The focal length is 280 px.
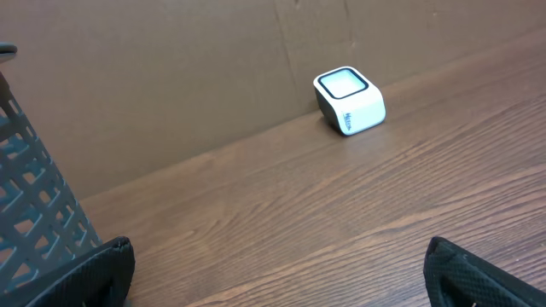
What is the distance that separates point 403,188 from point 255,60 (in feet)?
1.281

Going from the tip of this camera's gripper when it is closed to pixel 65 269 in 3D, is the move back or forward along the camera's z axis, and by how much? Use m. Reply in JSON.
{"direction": "back", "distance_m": 0.026}

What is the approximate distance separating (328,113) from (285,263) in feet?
1.013

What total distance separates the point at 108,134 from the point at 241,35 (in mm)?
353

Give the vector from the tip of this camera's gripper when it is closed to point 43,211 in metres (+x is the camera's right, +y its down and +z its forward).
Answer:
(-0.180, 0.011, 0.120)

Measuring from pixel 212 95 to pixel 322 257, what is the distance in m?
0.425

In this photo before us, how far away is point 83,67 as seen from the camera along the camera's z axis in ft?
1.746

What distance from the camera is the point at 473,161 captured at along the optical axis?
0.348 metres

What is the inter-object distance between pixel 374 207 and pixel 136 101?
50.4 cm

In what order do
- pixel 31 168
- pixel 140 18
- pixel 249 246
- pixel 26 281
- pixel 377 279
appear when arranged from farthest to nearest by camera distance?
pixel 140 18 > pixel 249 246 > pixel 377 279 > pixel 31 168 > pixel 26 281

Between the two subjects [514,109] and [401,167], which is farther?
[514,109]

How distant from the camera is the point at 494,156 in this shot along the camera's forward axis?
1.130ft

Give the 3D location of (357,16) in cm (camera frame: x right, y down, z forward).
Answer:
(17.4, -28.9, 57.9)

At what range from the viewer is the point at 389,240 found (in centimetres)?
28.8

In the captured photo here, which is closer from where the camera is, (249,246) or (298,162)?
(249,246)

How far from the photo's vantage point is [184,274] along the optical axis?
33.5 cm

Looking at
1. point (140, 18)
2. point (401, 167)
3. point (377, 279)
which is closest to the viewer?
point (377, 279)

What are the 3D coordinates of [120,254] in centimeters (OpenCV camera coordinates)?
(-4.9, 3.2, 8.7)

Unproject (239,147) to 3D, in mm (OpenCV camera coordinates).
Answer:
(-76, -15, 604)

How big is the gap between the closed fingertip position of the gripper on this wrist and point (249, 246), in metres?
0.262

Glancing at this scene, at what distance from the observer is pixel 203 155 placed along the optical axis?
2.039ft

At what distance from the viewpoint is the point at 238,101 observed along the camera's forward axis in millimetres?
612

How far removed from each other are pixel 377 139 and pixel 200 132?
37.7cm

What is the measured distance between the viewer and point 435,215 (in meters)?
0.297

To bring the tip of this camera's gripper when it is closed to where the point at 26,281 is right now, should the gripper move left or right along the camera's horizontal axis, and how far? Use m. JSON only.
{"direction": "left", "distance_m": 0.162}

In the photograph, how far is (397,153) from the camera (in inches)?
16.24

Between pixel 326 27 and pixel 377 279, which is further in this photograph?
pixel 326 27
